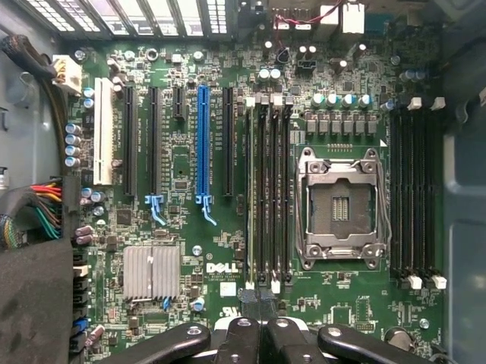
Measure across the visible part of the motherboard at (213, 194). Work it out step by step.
Physical size ≈ 30.2 cm
Opposite edges: (83, 197), (437, 190)
Size in pixels = √((437 - 83)² + (197 - 190)²) = 354 px
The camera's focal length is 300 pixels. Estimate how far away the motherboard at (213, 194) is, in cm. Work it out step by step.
Distance = focal length × physical size / size in pixels = 300 × 30.2 / 354 = 25.6 cm
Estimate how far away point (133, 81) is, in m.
0.256
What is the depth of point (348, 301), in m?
0.258
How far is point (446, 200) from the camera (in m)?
0.257
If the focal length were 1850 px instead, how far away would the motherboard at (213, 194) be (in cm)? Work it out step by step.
Distance = focal length × physical size / size in pixels = 1850 × 30.2 / 354 = 157.8 cm
